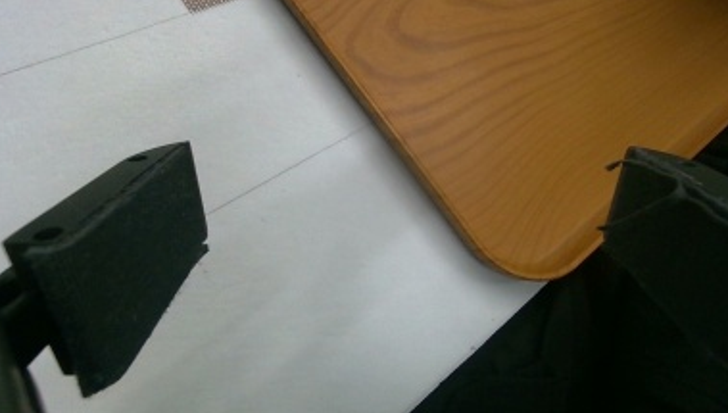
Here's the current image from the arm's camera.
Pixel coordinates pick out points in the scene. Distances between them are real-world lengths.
The direct distance between pixel (362, 27) and pixel (481, 56) works out to 6.6 centimeters.
The direct distance between pixel (531, 173) and pixel (440, 162) works out to 4.8 centimeters.
The direct distance between pixel (231, 139) and pixel (281, 125) works out to 2.2 centimeters.
The additional distance from the camera to pixel (531, 173), beyond pixel (696, 235), is 13.8 centimeters.
